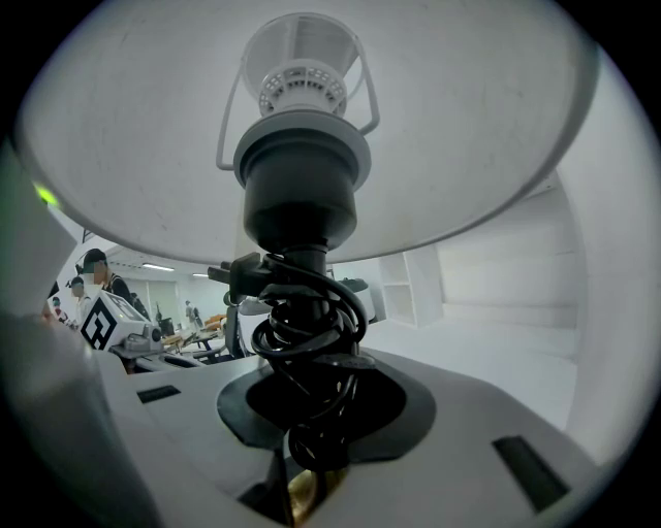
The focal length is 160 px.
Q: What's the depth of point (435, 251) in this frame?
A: Around 83.2 cm.
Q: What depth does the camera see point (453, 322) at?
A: I'd estimate 66.8 cm.
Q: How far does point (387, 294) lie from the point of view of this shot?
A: That's 100.8 cm.
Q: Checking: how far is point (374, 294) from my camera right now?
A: Maybe 153.2 cm.
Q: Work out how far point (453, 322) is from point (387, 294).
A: Somewhere around 44.1 cm.
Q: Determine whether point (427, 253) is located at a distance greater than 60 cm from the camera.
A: yes
